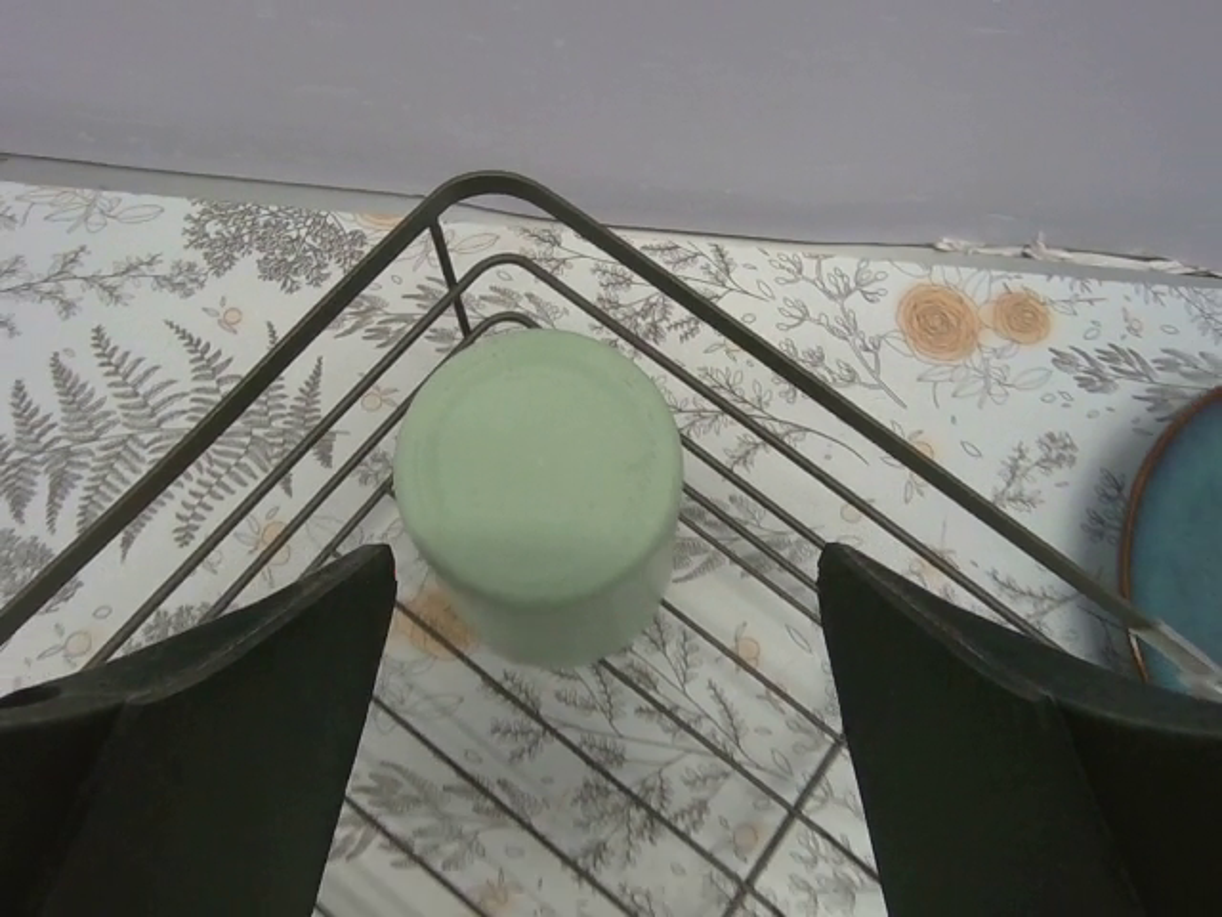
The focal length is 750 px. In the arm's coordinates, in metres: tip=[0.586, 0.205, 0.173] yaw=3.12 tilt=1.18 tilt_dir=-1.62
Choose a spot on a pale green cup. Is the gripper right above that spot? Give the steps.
Pale green cup: pixel (541, 453)
Spot straight below the gripper: (603, 566)
Offset right in the image ≈ -0.014 m
Offset up in the image ≈ 0.024 m
Image right, in the arm's axes = (cos(yaw), sin(yaw)) = (cos(3.12), sin(3.12)) = (-1.000, 0.022)
Image up, in the arm's axes = (-sin(yaw), cos(yaw)) = (-0.022, -1.000)
Move = offset right × image right + offset up × image up = -0.014 × (-1.000, 0.022) + 0.024 × (-0.022, -1.000) = (0.013, -0.024) m
Goal = tip + move = (0.586, 0.205) + (0.013, -0.024) = (0.599, 0.181) m
Distance to move = √(0.013² + (-0.024)²) = 0.027 m
Lined up (within 0.02 m)? 0.027 ≥ 0.02, so no
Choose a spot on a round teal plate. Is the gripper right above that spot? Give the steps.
Round teal plate: pixel (1173, 526)
Spot straight below the gripper: (603, 566)
Offset right in the image ≈ 0.241 m
Offset up in the image ≈ 0.043 m
Image right, in the arm's axes = (cos(yaw), sin(yaw)) = (cos(3.12), sin(3.12)) = (-1.000, 0.022)
Image up, in the arm's axes = (-sin(yaw), cos(yaw)) = (-0.022, -1.000)
Move = offset right × image right + offset up × image up = 0.241 × (-1.000, 0.022) + 0.043 × (-0.022, -1.000) = (-0.242, -0.038) m
Goal = tip + move = (0.586, 0.205) + (-0.242, -0.038) = (0.344, 0.167) m
Distance to move = √((-0.242)² + (-0.038)²) = 0.245 m
Lined up (within 0.02 m)? 0.245 ≥ 0.02, so no
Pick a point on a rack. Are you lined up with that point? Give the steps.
Rack: pixel (766, 564)
Spot straight below the gripper: (603, 566)
Offset right in the image ≈ 0.073 m
Offset up in the image ≈ 0.029 m
Image right, in the arm's axes = (cos(yaw), sin(yaw)) = (cos(3.12), sin(3.12)) = (-1.000, 0.022)
Image up, in the arm's axes = (-sin(yaw), cos(yaw)) = (-0.022, -1.000)
Move = offset right × image right + offset up × image up = 0.073 × (-1.000, 0.022) + 0.029 × (-0.022, -1.000) = (-0.074, -0.027) m
Goal = tip + move = (0.586, 0.205) + (-0.074, -0.027) = (0.512, 0.178) m
Distance to move = √((-0.074)² + (-0.027)²) = 0.079 m
Lined up (within 0.02 m)? 0.079 ≥ 0.02, so no
